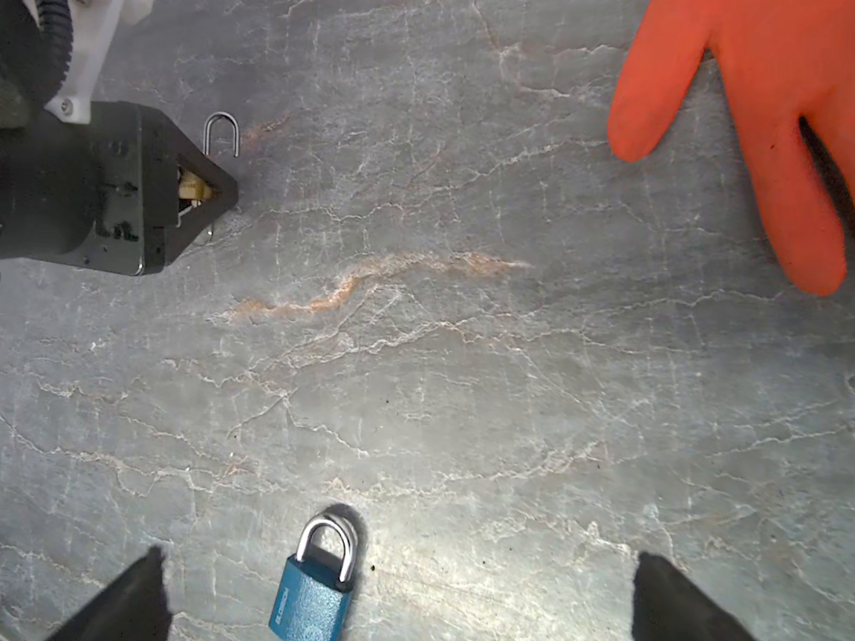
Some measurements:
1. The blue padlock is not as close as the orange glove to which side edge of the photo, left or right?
right
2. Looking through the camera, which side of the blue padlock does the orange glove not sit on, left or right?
left
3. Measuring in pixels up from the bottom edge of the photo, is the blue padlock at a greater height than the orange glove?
no
